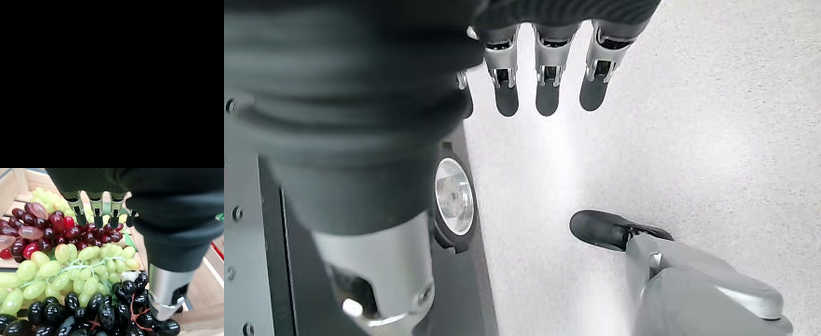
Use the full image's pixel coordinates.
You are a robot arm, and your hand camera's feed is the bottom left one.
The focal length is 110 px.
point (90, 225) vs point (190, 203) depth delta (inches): 7
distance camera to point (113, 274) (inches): 8
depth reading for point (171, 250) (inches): 2
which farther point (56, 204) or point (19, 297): point (56, 204)
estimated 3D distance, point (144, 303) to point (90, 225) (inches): 7
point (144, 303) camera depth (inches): 6
